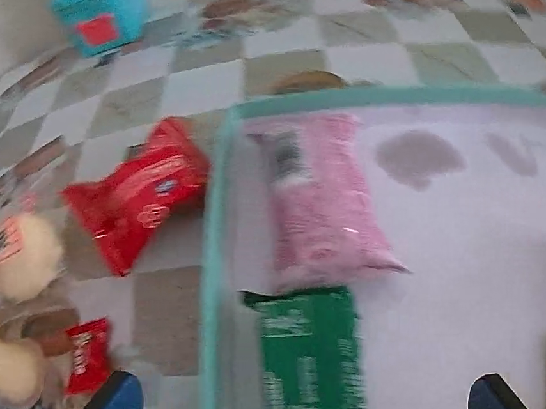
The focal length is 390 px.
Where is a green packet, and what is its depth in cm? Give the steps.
Location: (315, 370)
Opposite edges: (262, 381), (360, 364)
Size in pixels = sqrt((360 - 262)^2 + (381 - 364)^2) = 99 px
Real size ≈ 4.1 cm
Distance = focal length * real size / size in pixels = 390 * 4.1 / 99 = 16.2 cm
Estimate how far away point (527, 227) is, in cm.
20.3
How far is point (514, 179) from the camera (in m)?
0.218
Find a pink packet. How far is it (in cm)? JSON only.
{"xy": [320, 206], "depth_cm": 18.1}
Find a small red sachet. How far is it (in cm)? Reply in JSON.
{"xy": [84, 351], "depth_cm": 18.5}
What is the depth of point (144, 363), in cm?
19.5
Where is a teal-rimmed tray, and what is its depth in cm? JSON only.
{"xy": [207, 294], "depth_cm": 17.5}
